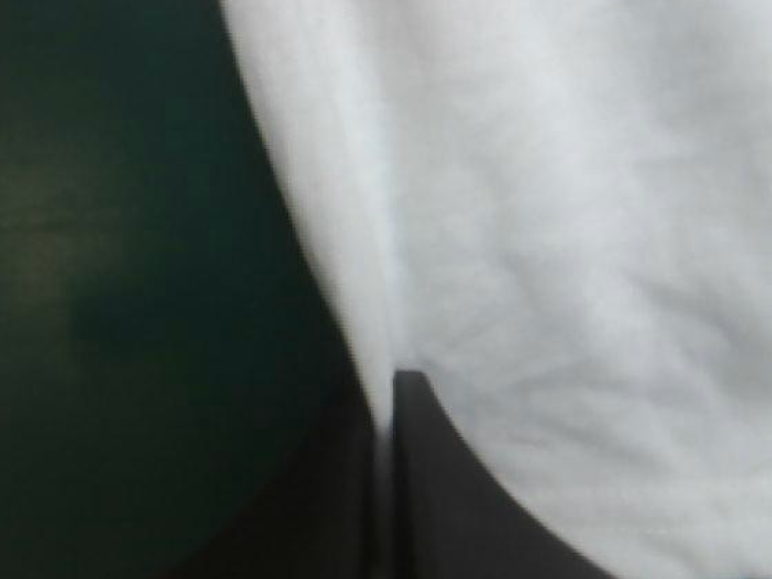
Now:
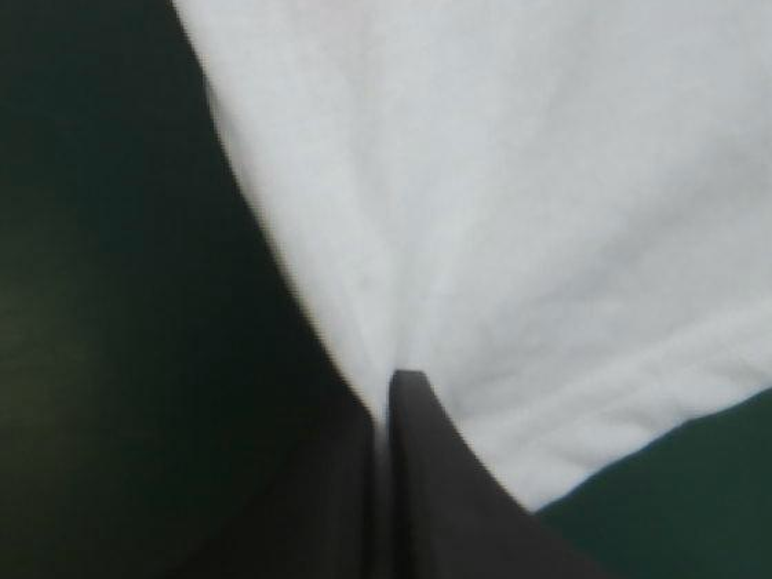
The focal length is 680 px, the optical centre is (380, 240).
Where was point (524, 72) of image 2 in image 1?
[478, 212]
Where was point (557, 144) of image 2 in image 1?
[530, 305]
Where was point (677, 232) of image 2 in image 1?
[702, 411]
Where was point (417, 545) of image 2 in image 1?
on the gripper
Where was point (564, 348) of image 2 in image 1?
hidden
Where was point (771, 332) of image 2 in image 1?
out of view
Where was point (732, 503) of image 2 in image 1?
out of view
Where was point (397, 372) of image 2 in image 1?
on the gripper
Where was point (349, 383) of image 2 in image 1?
on the gripper
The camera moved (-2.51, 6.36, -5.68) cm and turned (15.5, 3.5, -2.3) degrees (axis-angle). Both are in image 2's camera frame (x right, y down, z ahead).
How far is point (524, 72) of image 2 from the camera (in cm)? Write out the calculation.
Match in image 1: (478, 212)
Lens distortion: small
With the camera's turn undone = (478, 212) rotated by (-15.5, -3.5, 2.3) degrees = (435, 402)
Parallax in y = 402 - 72 = 330 px
Pixels from centre = 402 - 240 = 162 px
Depth = (focal length × move down - pixels from centre × move ahead) / parallax = (680 × 6.36 - 162 × (-5.68)) / 330 = (4324.8 - (-920.16)) / 330 = 5244.96 / 330 = 15.9 cm
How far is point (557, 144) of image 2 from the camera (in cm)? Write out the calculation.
Match in image 1: (530, 305)
Lens distortion: small
With the camera's turn undone = (530, 305) rotated by (-15.5, -3.5, 2.3) degrees = (489, 504)
Parallax in y = 504 - 144 = 360 px
Pixels from centre = 504 - 240 = 264 px
Depth = (focal length × move down - pixels from centre × move ahead) / parallax = (680 × 6.36 - 264 × (-5.68)) / 360 = (4324.8 - (-1499.52)) / 360 = 5824.32 / 360 = 16.2 cm
